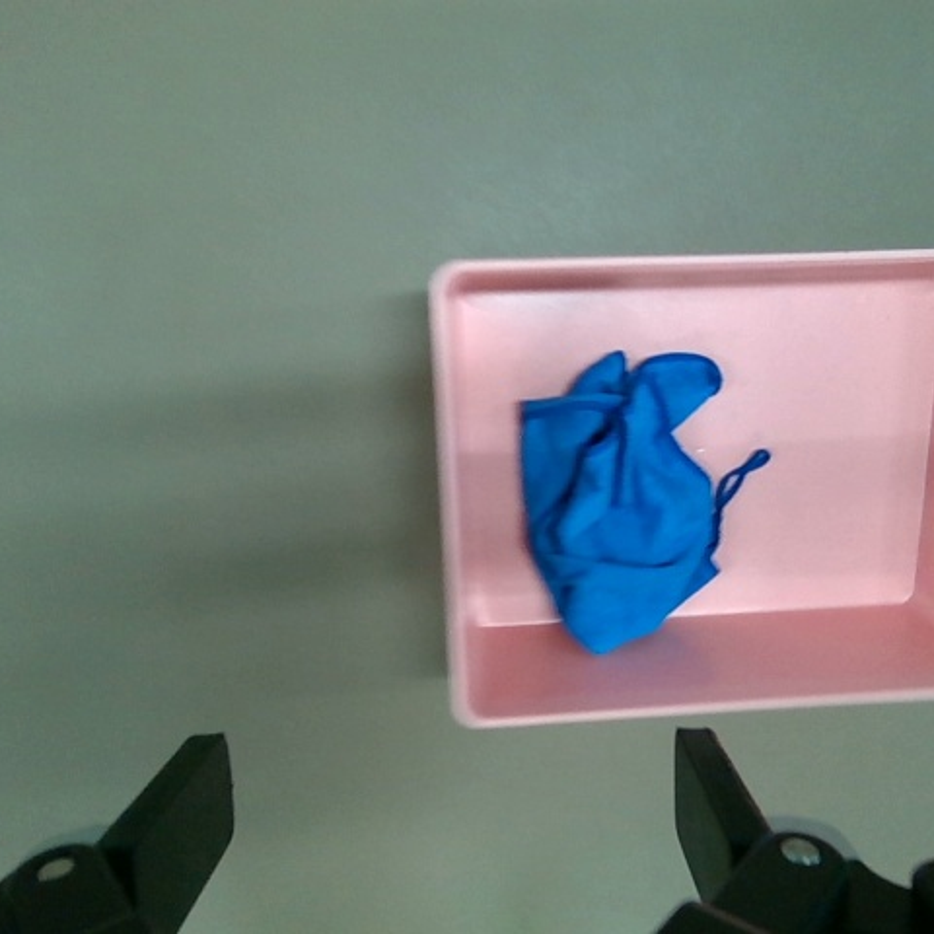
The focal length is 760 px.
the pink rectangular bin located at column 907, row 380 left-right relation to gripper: Right
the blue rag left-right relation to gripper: Right
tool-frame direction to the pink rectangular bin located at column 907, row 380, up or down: Up
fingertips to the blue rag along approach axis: 283 millimeters
